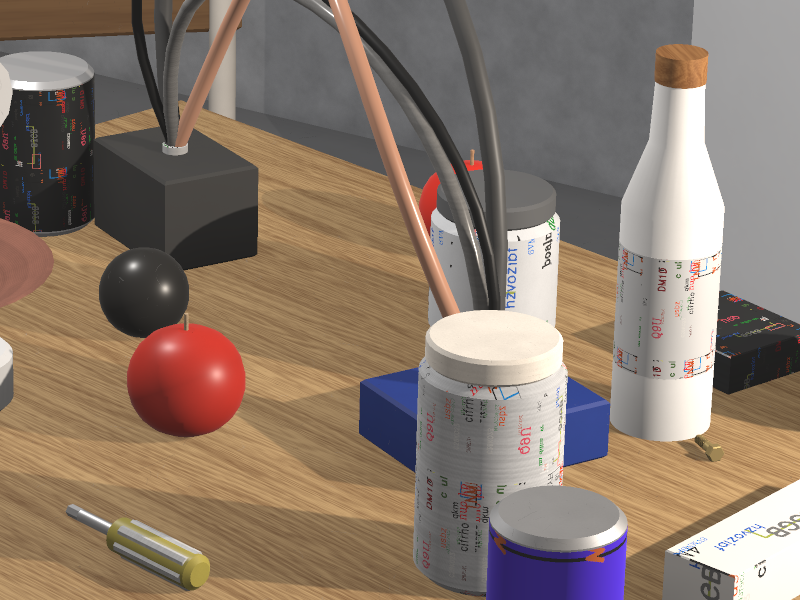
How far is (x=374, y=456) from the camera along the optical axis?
1.912m

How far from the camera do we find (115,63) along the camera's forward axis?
5290 millimetres

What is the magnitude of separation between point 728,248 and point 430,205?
4.212ft

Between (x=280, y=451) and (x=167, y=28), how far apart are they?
1.248ft

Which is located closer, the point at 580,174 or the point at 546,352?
the point at 546,352

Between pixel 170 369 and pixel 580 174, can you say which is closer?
pixel 170 369

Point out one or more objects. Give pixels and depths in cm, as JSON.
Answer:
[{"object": "jar", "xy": [482, 434], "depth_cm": 171.0}, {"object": "screwdriver", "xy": [149, 549], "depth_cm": 175.7}]

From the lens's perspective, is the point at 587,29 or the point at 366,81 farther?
the point at 587,29

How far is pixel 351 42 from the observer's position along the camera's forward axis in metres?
1.890

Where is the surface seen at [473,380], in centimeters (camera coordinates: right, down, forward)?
(3.8, 4.2, 170.3)

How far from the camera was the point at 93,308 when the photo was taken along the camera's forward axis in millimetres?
2109

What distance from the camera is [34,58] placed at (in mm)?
2227

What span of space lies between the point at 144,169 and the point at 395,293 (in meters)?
0.185

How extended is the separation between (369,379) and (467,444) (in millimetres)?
217

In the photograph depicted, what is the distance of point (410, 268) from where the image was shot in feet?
7.173

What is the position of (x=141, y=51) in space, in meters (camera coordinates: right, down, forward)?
(-0.169, -0.162, 2.151)

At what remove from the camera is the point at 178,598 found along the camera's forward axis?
1742 millimetres

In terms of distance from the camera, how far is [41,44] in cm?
536.1
